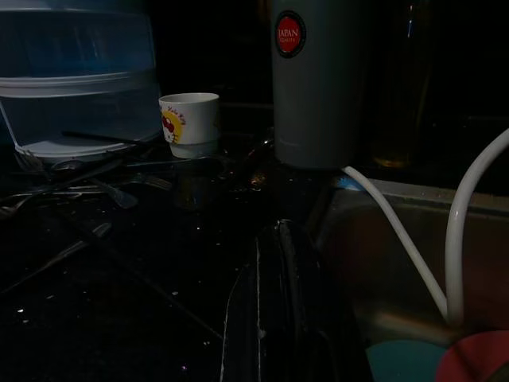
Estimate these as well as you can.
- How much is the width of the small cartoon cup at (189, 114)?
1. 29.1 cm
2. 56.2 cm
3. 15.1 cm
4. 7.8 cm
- 4
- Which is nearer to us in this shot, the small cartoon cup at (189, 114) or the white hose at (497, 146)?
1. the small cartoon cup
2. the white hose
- 2
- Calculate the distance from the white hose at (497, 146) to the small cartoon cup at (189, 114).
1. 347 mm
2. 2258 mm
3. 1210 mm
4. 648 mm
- 1
